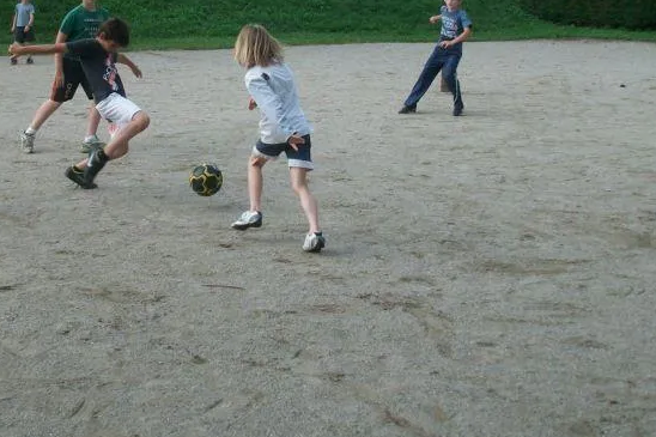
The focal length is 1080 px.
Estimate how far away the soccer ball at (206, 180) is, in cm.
831.2
